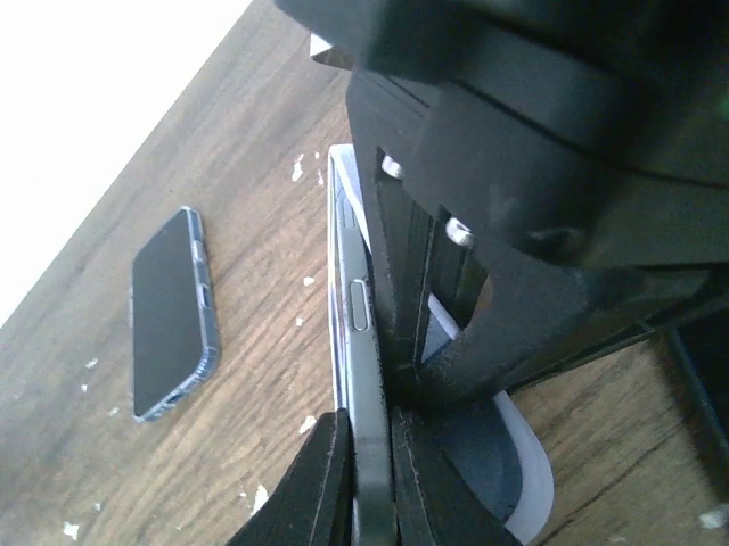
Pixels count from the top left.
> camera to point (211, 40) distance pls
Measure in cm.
Roughly 47.6 cm from the viewpoint.
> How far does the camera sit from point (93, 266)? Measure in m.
It's 0.435 m away.
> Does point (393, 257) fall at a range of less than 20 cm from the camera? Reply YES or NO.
YES
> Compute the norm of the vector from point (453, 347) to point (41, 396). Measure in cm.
Straight line: 44.3 cm.
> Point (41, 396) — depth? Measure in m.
Estimated at 0.387 m.
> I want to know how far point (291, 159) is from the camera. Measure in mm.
Estimated at 299 mm.
